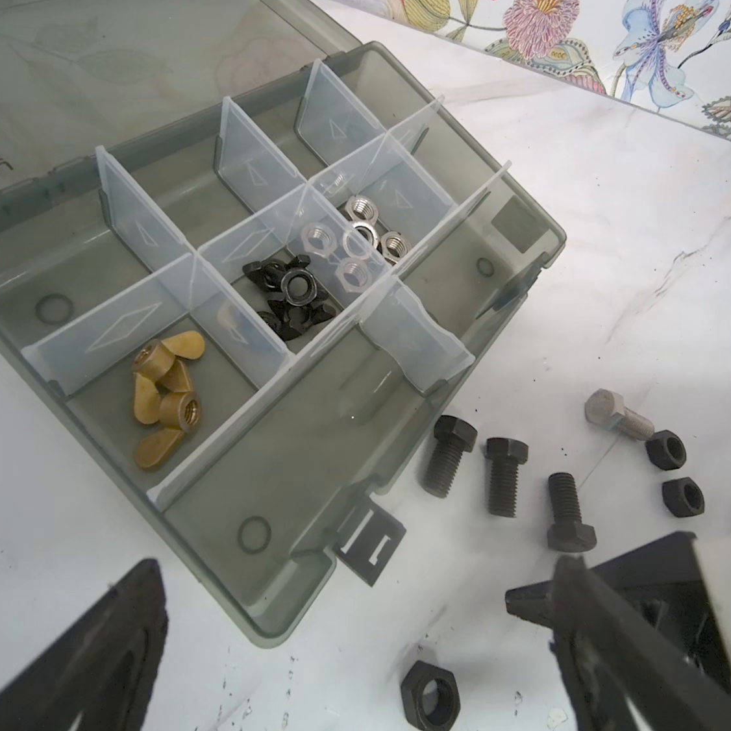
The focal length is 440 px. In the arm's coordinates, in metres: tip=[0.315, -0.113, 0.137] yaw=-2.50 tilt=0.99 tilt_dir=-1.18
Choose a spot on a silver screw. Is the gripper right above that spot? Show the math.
Silver screw: pixel (617, 415)
Going straight down, the gripper lands at: (256, 583)
Offset right in the image ≈ 0.233 m
Offset up in the image ≈ 0.093 m
Image right, in the arm's axes = (cos(yaw), sin(yaw)) = (cos(-2.50), sin(-2.50)) = (-0.801, -0.598)
Image up, in the arm's axes = (-sin(yaw), cos(yaw)) = (0.598, -0.801)
Move = offset right × image right + offset up × image up = 0.233 × (-0.801, -0.598) + 0.093 × (0.598, -0.801) = (-0.131, -0.214) m
Goal = tip + move = (0.315, -0.113) + (-0.131, -0.214) = (0.184, -0.327) m
Distance to move = √((-0.131)² + (-0.214)²) = 0.251 m
Lined up (within 0.02 m)? 0.251 ≥ 0.02, so no
